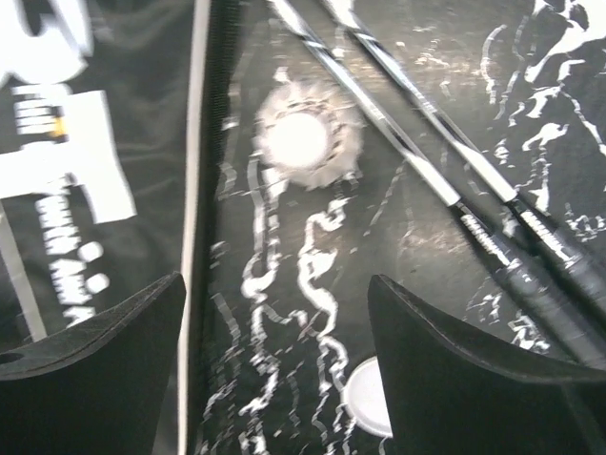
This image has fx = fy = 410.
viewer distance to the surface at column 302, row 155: 7.1 inches.
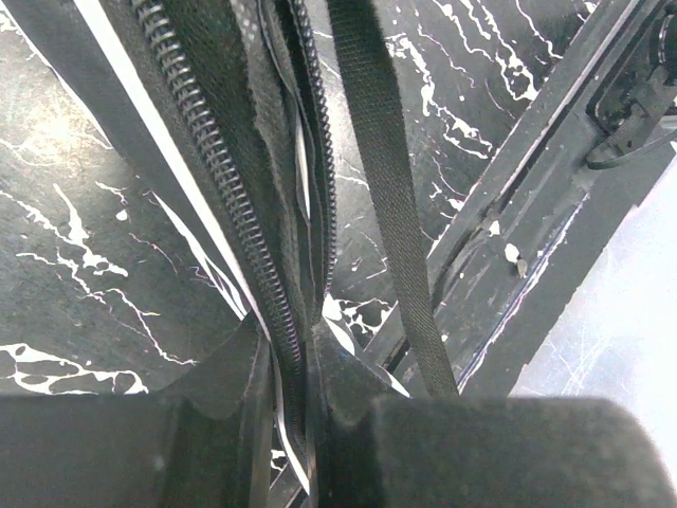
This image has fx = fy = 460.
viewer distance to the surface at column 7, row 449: 1.1 inches.
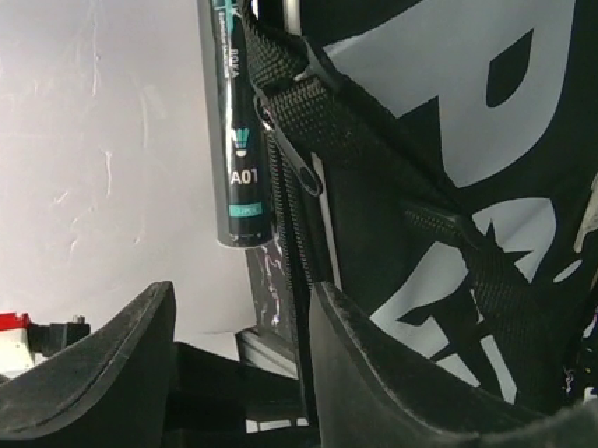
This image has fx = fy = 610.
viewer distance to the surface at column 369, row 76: 6.0 inches.
